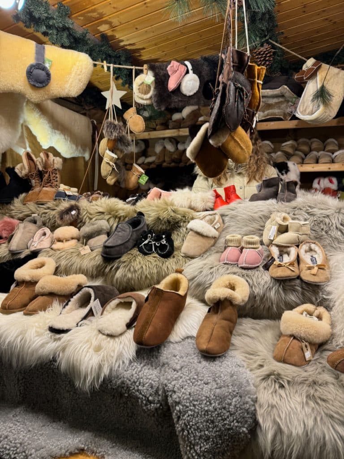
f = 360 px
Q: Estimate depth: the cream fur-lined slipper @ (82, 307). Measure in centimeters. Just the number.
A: 120
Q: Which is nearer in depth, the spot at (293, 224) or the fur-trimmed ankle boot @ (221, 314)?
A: fur-trimmed ankle boot @ (221, 314)
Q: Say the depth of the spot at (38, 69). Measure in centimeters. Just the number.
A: 158
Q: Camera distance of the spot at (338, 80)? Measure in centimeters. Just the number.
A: 162
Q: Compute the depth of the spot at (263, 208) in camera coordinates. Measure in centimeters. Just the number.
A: 135
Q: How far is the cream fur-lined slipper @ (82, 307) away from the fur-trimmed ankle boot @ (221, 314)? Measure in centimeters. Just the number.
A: 48
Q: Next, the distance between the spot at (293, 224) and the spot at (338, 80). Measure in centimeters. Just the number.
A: 83
